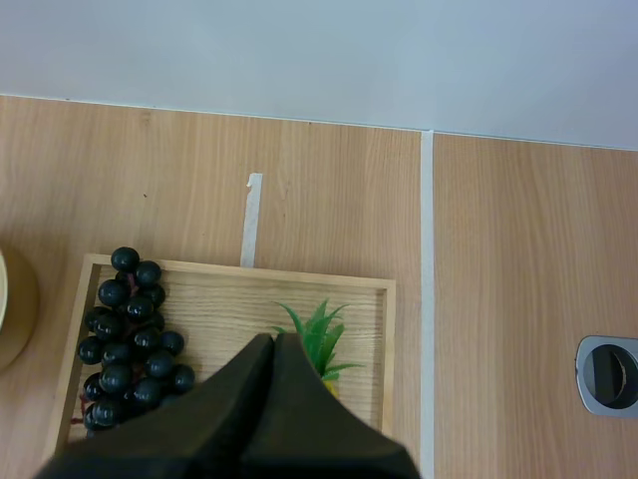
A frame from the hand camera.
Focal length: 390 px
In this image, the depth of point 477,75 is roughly 296 millimetres.
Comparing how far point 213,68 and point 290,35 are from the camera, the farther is point 213,68.
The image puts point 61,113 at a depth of 368 millimetres.
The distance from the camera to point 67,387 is 297 millimetres.
